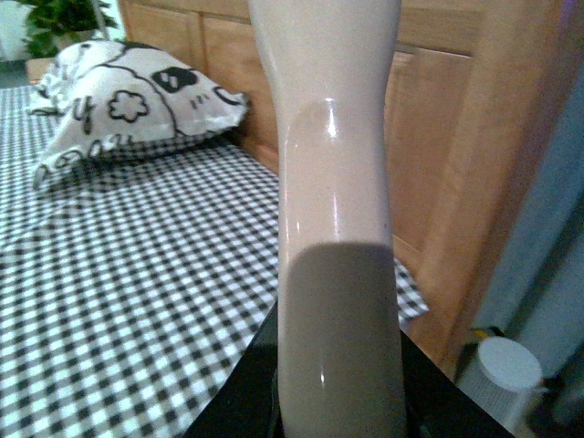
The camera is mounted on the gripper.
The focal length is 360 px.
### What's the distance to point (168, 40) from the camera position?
929 mm.

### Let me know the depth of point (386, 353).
66 mm.

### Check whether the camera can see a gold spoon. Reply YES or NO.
NO.

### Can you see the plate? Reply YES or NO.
NO.

